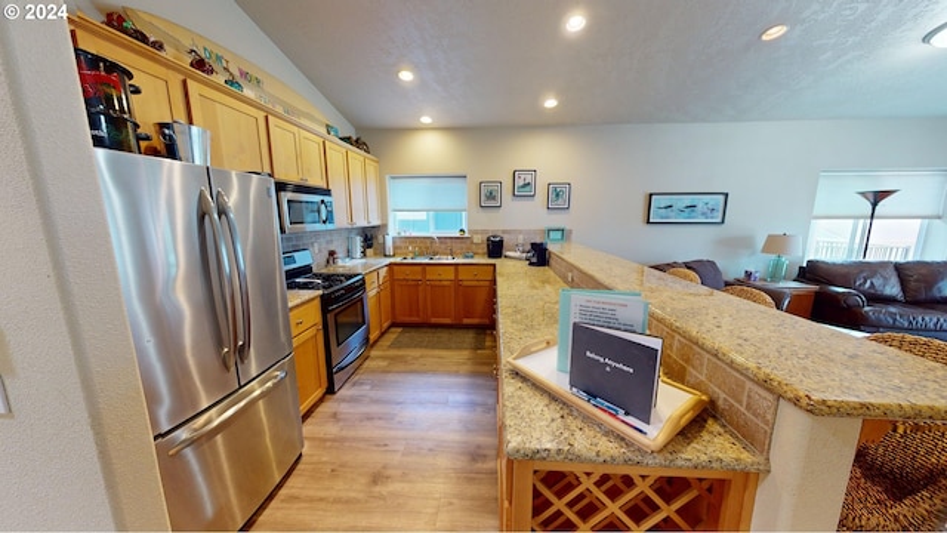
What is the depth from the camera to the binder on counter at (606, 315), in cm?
82.2
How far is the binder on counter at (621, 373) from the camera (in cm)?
73.7
